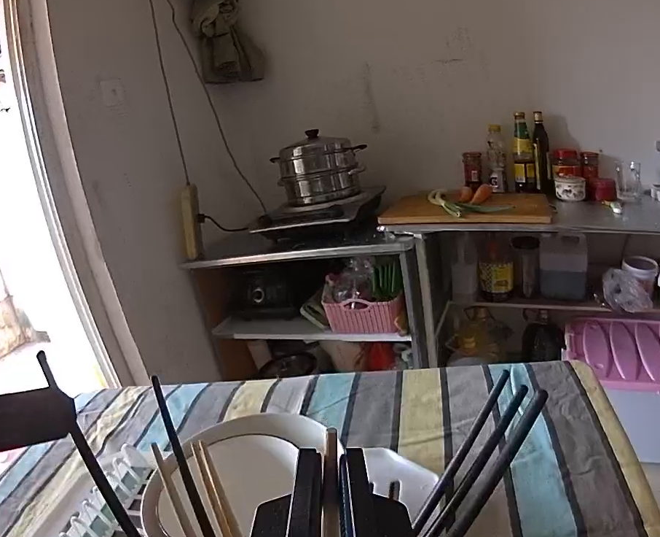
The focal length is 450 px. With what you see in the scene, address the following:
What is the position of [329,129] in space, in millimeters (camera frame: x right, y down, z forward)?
(0, -497, 1549)

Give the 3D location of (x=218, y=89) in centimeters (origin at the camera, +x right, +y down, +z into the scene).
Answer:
(-41.2, -69.2, 157.5)

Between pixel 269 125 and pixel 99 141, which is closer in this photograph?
pixel 99 141

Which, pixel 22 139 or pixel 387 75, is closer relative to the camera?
pixel 22 139

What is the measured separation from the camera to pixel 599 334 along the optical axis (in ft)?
3.826

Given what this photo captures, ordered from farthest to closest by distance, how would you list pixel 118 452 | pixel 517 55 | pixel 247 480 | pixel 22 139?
1. pixel 517 55
2. pixel 22 139
3. pixel 118 452
4. pixel 247 480

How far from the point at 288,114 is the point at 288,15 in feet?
1.268

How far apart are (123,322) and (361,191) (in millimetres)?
796

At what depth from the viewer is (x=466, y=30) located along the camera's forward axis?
1267 mm

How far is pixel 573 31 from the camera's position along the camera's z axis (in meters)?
1.125

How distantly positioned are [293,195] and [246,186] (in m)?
0.392

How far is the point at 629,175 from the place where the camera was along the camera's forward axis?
3.641 feet

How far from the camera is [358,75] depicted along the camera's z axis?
4.761ft

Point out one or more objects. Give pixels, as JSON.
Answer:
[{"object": "black chopstick", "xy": [98, 480]}]

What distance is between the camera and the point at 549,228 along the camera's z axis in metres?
0.940

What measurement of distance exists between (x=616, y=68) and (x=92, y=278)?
5.558 feet

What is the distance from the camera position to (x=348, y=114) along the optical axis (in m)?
1.506

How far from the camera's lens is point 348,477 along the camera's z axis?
0.097 meters
